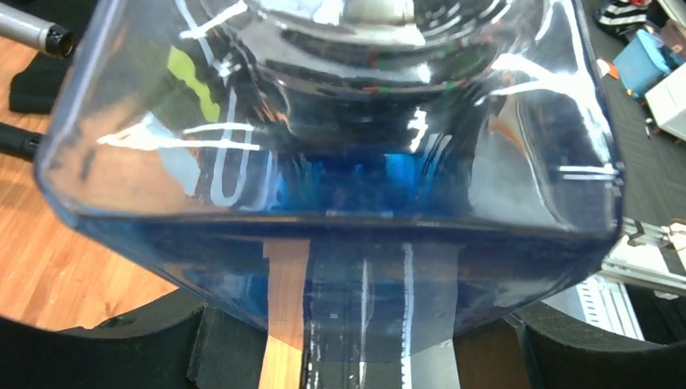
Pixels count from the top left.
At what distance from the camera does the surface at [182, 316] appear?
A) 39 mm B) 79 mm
B) 79 mm
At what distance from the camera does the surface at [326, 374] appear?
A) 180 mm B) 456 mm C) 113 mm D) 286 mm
B) 456 mm
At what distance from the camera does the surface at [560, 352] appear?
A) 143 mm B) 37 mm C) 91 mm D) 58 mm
D) 58 mm
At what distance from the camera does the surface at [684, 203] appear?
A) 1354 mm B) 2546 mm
B) 2546 mm
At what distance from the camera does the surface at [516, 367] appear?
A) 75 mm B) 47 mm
A) 75 mm
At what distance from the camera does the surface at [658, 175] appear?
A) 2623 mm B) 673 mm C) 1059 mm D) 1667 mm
A) 2623 mm
